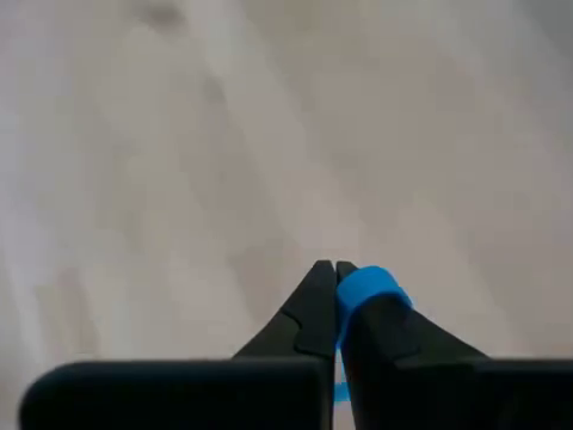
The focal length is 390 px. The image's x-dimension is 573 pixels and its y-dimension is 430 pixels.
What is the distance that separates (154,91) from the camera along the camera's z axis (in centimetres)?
30.4

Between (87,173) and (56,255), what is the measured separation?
6.1cm

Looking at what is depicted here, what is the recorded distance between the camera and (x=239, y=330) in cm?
24.0

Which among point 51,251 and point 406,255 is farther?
point 51,251

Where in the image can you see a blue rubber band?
[369, 290]

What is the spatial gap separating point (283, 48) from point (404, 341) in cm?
28.3

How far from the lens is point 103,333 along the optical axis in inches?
9.86

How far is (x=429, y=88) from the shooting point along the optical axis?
276 millimetres

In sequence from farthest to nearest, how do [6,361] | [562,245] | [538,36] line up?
[538,36] → [6,361] → [562,245]

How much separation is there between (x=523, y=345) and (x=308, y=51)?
0.812 feet

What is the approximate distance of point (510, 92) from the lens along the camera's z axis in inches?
10.53

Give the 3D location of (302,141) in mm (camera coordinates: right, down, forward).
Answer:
(12, -52, 275)

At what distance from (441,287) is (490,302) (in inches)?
1.15

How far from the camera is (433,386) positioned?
47 millimetres

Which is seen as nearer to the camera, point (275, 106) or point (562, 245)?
point (562, 245)

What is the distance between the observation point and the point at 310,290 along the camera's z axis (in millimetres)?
83

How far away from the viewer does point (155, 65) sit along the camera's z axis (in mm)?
311

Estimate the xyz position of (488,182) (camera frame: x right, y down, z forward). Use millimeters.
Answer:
(133, -22, 249)
